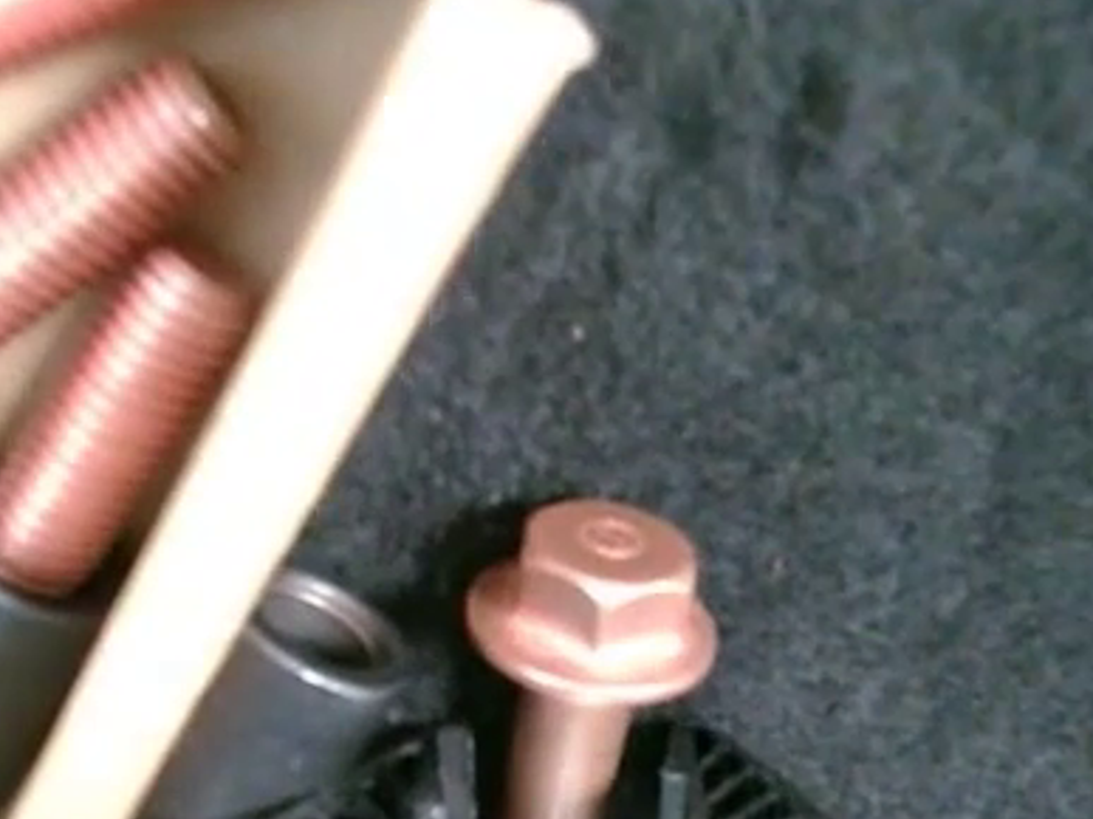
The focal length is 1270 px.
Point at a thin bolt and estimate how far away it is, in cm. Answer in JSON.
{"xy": [134, 393], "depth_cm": 10.7}
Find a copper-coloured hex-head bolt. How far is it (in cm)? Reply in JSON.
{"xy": [594, 619], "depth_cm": 11.5}
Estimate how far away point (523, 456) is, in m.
0.127
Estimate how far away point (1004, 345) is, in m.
0.122
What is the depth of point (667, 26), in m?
0.109
